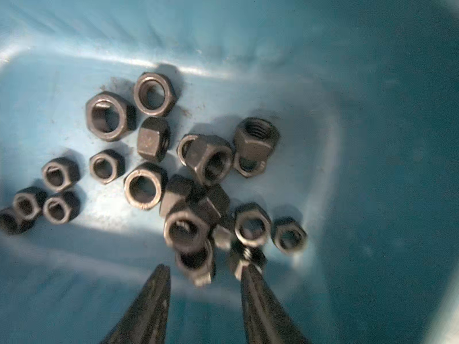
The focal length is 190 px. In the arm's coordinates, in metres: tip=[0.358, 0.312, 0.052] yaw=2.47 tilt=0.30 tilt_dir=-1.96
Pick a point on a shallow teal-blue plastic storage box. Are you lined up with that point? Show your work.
Shallow teal-blue plastic storage box: pixel (360, 74)
Spot straight below the gripper: (205, 266)
Offset right in the picture ≈ 0.064 m
Offset up in the picture ≈ 0.089 m
Picture right, in the arm's axes = (cos(yaw), sin(yaw)) = (cos(2.47), sin(2.47)) = (-0.783, 0.622)
Picture up, in the arm's axes = (-sin(yaw), cos(yaw)) = (-0.622, -0.783)
Move = offset right × picture right + offset up × picture up = 0.064 × (-0.783, 0.622) + 0.089 × (-0.622, -0.783) = (-0.105, -0.030) m
Target = tip + move = (0.358, 0.312) + (-0.105, -0.030) = (0.253, 0.282) m
Length of the move = √((-0.105)² + (-0.030)²) = 0.109 m
Lined up (within 0.02 m)? 0.109 ≥ 0.02, so no
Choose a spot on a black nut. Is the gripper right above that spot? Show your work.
Black nut: pixel (59, 171)
Spot straight below the gripper: (205, 266)
Offset right in the picture ≈ -0.096 m
Offset up in the picture ≈ 0.042 m
Picture right, in the arm's axes = (cos(yaw), sin(yaw)) = (cos(2.47), sin(2.47)) = (-0.783, 0.622)
Picture up, in the arm's axes = (-sin(yaw), cos(yaw)) = (-0.622, -0.783)
Move = offset right × picture right + offset up × picture up = -0.096 × (-0.783, 0.622) + 0.042 × (-0.622, -0.783) = (0.049, -0.093) m
Target = tip + move = (0.358, 0.312) + (0.049, -0.093) = (0.407, 0.219) m
Length of the move = √(0.049² + (-0.093)²) = 0.105 m
Lined up (within 0.02 m)? 0.105 ≥ 0.02, so no
